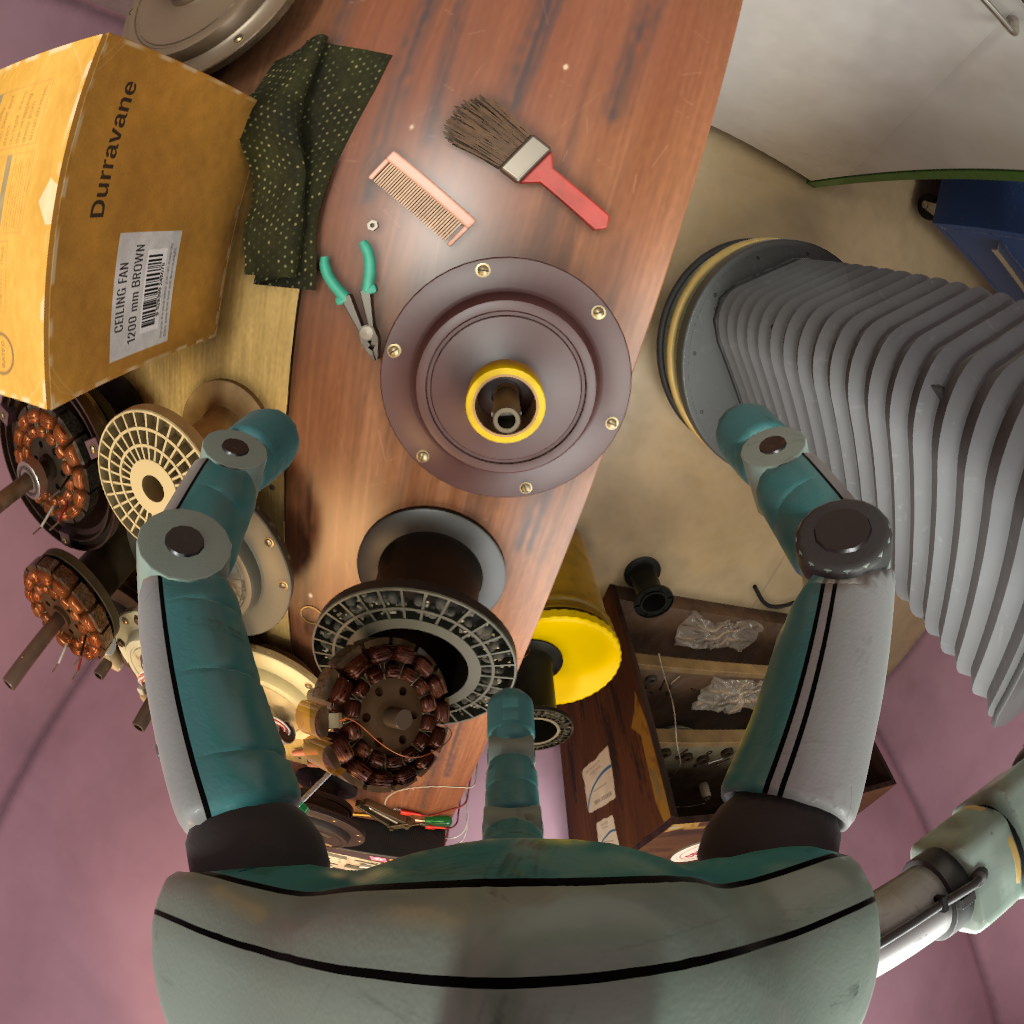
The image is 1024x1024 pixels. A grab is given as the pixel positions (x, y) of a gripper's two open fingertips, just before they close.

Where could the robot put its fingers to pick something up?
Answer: [[504, 195], [555, 134]]

